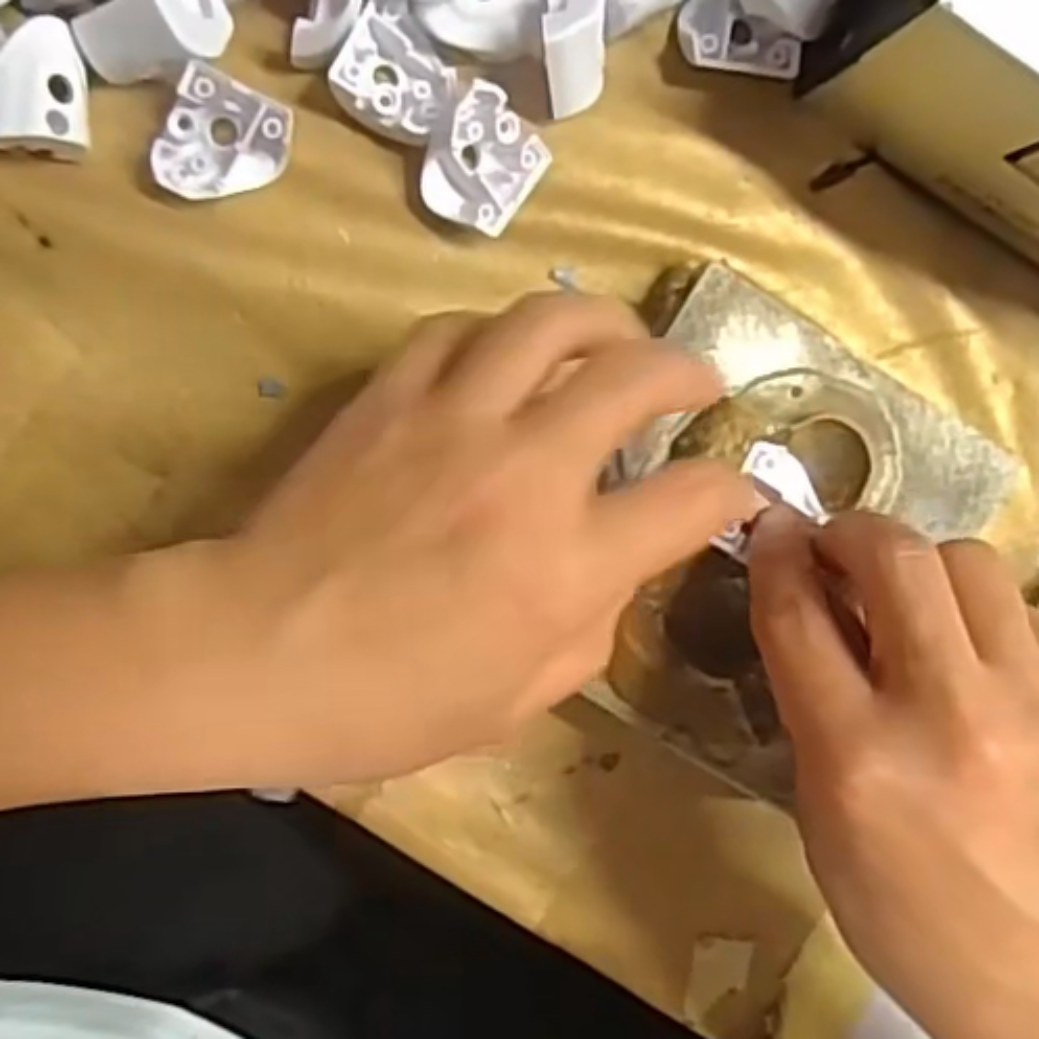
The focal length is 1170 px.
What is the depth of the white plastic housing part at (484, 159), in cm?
31.4
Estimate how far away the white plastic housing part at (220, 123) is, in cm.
30.8
